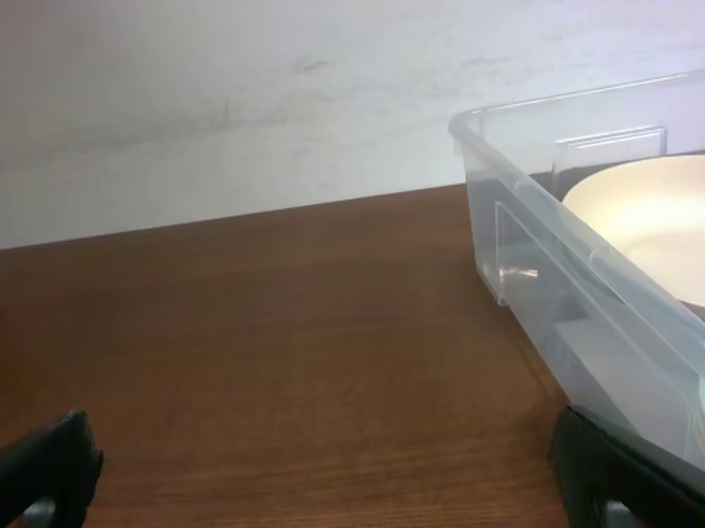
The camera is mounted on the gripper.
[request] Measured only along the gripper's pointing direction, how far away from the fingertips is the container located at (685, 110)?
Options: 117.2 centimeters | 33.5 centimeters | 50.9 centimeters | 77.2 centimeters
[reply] 33.5 centimeters
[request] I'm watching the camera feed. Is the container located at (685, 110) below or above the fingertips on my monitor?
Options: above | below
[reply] above
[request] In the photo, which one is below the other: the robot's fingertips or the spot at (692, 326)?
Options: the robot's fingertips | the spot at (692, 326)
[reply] the robot's fingertips
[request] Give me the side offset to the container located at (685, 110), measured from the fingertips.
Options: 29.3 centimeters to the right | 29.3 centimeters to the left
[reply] 29.3 centimeters to the right
